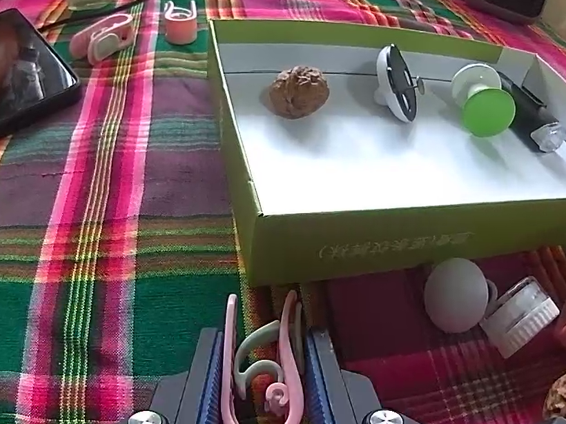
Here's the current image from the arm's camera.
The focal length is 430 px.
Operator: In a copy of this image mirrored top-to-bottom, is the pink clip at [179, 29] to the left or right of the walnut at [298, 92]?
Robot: left
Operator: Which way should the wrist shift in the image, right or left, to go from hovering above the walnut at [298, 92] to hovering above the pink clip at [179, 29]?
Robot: left
